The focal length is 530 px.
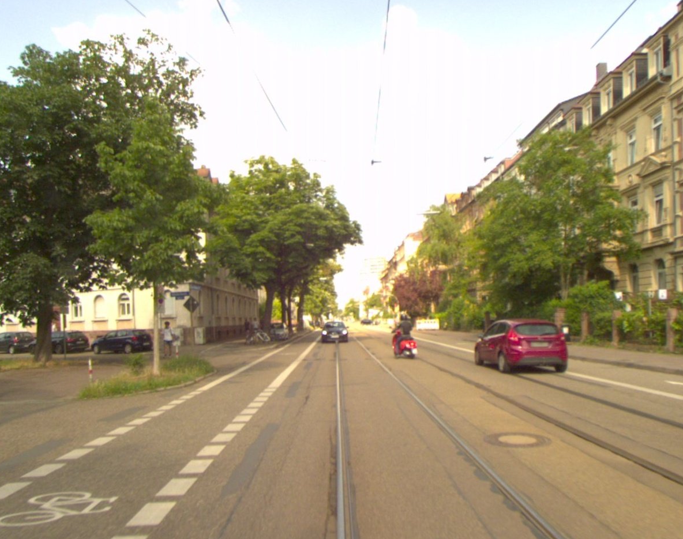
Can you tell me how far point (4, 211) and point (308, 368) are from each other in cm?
1193

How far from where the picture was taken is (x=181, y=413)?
31.5 feet

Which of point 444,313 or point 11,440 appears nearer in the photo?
point 11,440

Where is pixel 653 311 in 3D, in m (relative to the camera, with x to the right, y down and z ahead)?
(13.42, 1.86, 22.75)

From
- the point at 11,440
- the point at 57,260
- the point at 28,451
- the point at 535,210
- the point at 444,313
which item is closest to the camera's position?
the point at 28,451

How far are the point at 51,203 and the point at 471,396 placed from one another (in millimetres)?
16447

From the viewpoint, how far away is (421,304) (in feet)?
236

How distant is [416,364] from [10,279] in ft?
54.3

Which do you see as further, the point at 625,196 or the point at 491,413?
the point at 625,196

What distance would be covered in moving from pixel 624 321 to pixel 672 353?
10.8 ft

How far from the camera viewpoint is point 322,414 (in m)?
8.57

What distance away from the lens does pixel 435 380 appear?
12793 millimetres

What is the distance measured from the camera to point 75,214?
68.2ft

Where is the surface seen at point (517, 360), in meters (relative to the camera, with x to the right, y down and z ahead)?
(4.23, 2.22, 12.54)

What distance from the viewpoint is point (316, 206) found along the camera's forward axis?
31.9 m

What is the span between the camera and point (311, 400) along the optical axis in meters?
10.6

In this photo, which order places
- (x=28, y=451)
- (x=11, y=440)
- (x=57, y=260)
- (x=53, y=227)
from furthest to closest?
(x=53, y=227) > (x=57, y=260) > (x=11, y=440) > (x=28, y=451)

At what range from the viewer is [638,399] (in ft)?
30.7

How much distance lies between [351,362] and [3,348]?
29.0m

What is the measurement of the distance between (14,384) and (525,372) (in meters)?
14.5

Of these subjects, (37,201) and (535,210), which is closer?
(37,201)

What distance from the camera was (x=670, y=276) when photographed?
2719 cm

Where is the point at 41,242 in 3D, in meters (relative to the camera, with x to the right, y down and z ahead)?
(-11.43, -0.97, 20.03)
